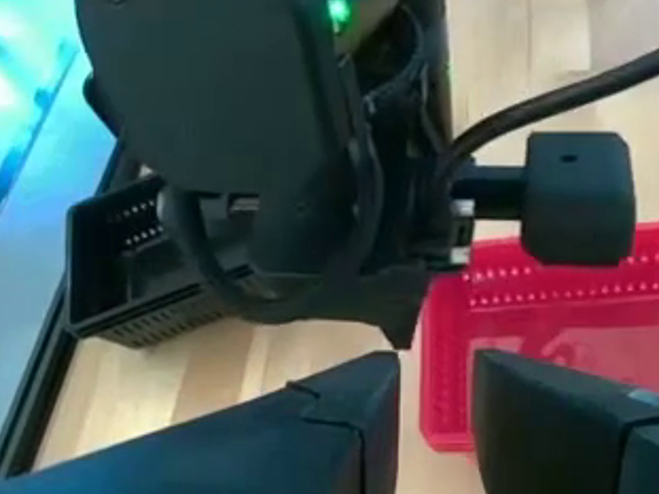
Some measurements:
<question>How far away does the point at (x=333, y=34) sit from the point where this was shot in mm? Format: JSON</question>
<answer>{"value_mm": 156}</answer>
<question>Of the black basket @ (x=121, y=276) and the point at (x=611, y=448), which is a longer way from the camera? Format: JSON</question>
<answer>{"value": "black basket @ (x=121, y=276)"}</answer>
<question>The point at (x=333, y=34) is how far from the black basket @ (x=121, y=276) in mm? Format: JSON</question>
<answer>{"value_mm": 409}</answer>
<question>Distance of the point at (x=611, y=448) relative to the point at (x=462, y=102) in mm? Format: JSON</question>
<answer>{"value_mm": 497}</answer>
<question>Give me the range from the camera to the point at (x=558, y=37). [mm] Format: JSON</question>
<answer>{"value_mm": 547}</answer>
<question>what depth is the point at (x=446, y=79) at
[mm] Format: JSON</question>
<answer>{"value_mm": 239}</answer>
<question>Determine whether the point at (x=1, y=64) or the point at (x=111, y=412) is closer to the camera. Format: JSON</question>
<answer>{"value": "point at (x=111, y=412)"}</answer>
